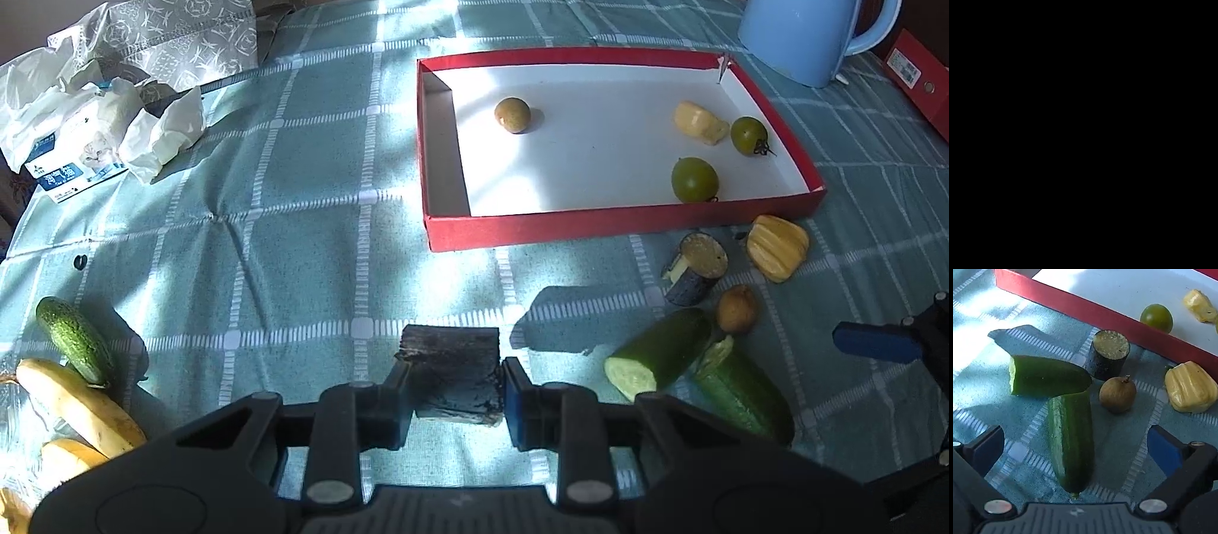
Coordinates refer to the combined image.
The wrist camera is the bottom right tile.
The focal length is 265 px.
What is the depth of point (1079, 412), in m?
0.189
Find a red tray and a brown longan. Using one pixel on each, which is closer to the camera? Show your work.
Red tray: at (1064, 299), depth ≈ 26.6 cm
Brown longan: at (1117, 395), depth ≈ 21.0 cm
Depths: 21.0 < 26.6
Answer: brown longan
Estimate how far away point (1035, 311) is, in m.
0.290
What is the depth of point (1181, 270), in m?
0.357
